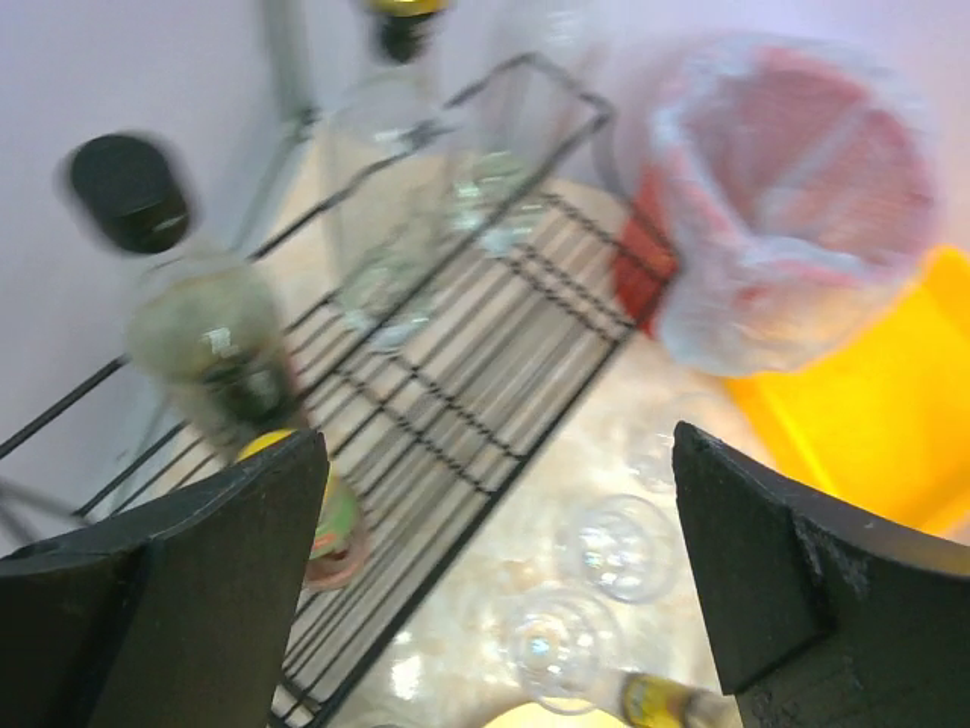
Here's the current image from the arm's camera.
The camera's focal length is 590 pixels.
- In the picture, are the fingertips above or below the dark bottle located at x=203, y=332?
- below
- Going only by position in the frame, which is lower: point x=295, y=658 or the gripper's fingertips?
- point x=295, y=658
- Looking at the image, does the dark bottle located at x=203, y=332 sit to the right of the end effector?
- no
